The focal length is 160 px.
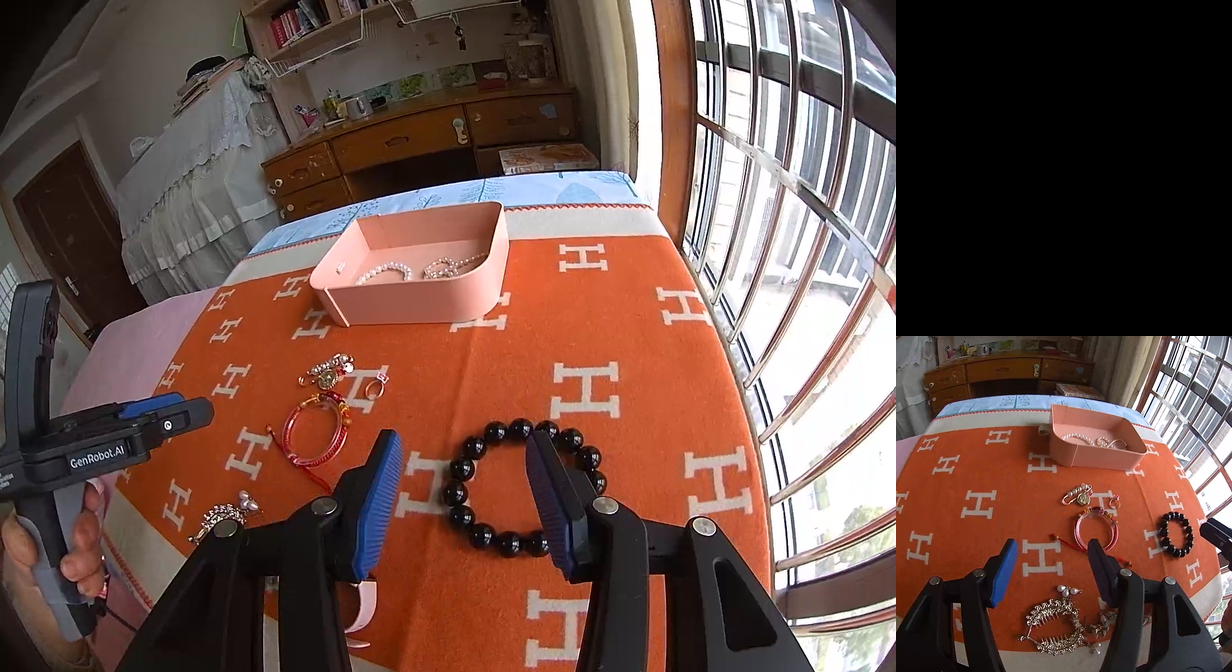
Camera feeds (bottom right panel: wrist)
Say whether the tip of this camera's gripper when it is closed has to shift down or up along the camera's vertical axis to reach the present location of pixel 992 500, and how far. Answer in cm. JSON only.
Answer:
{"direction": "up", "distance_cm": 3.5}

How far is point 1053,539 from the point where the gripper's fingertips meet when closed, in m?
0.066

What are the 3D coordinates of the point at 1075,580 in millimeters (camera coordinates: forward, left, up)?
(174, -15, -92)

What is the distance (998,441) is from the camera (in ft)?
0.878

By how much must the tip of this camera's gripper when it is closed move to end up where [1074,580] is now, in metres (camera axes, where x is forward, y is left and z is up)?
(0.043, -0.023, -0.060)

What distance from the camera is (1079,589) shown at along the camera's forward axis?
169 mm

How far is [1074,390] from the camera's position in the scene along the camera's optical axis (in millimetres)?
754

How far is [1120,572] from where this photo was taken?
0.079 metres

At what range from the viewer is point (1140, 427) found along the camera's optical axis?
412 millimetres

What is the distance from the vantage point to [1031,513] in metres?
0.208

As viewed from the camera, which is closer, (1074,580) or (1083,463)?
(1074,580)

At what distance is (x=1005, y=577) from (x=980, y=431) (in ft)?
1.018

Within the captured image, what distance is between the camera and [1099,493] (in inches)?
9.66

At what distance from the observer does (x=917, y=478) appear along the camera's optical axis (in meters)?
0.194

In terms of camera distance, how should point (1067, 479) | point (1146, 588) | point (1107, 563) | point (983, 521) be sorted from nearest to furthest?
point (1146, 588) < point (1107, 563) < point (983, 521) < point (1067, 479)

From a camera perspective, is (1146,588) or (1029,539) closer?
(1146,588)

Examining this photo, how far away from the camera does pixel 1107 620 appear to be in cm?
15.2

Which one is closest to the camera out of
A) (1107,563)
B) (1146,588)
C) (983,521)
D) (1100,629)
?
(1146,588)

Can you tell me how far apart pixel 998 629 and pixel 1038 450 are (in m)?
0.280

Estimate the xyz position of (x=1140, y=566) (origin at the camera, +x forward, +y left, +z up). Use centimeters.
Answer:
(19.5, -11.0, -8.9)

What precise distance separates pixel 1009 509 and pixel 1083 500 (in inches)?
4.08

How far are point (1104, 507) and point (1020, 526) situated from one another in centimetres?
12.3

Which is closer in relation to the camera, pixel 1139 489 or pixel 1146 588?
pixel 1146 588

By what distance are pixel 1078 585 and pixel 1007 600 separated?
85 millimetres

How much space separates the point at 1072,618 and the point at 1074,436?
312 millimetres

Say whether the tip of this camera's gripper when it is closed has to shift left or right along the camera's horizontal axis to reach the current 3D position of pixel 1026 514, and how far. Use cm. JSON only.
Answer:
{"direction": "left", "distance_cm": 4.1}

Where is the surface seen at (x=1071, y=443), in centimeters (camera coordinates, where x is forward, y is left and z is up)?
(21.9, -1.1, 8.7)
